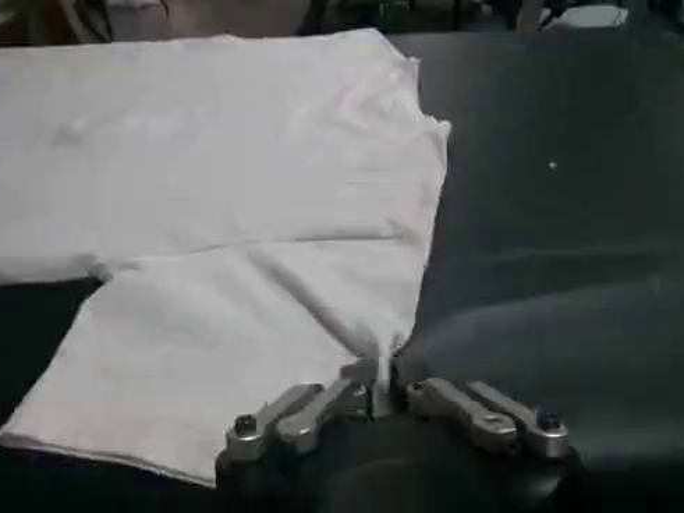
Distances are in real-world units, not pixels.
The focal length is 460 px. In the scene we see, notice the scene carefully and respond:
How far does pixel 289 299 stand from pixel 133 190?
181 mm

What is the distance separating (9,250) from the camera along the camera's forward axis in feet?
1.016

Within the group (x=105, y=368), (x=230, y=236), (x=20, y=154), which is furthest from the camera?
(x=20, y=154)

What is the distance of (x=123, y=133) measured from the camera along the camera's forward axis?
420mm

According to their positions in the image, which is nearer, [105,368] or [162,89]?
[105,368]

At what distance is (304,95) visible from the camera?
1.473 ft

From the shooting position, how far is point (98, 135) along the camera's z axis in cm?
42.1

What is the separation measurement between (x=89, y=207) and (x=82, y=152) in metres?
0.087

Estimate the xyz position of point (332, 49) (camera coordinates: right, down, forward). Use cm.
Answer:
(-1.1, -23.9, 52.9)

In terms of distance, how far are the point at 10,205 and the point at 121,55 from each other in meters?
0.294

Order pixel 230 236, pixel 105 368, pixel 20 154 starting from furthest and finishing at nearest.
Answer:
pixel 20 154 → pixel 230 236 → pixel 105 368

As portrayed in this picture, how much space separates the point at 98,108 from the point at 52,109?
0.156ft

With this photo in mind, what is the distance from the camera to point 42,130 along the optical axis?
43.4 centimetres

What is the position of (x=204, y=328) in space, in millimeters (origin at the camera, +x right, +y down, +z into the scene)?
(-73, 38, 245)

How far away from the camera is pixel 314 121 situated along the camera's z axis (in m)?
0.413

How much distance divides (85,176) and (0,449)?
232mm

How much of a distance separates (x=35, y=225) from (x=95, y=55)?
0.335m

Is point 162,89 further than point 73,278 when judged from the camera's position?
Yes

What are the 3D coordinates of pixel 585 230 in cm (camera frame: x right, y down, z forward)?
(15.9, -1.7, 28.9)

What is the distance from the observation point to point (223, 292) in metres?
0.263

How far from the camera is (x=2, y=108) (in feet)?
1.551

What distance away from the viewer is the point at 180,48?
0.562 metres

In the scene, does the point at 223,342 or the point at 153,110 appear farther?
the point at 153,110
